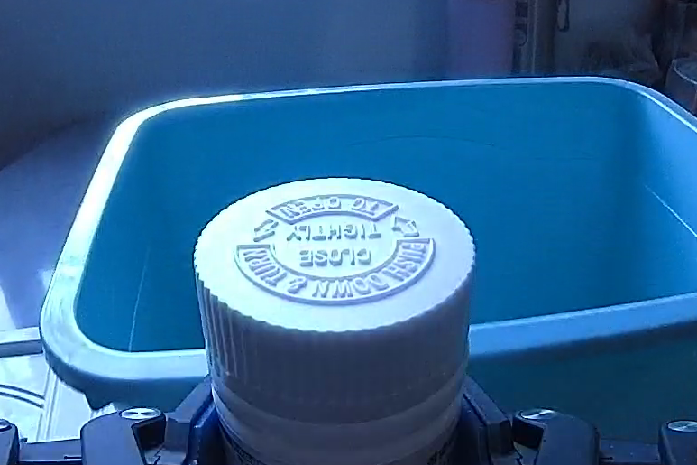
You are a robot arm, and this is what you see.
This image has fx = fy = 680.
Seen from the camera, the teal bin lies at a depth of 15.3 in.
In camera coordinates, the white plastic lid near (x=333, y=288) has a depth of 3.8 in.
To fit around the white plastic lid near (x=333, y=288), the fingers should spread 1.6 in.
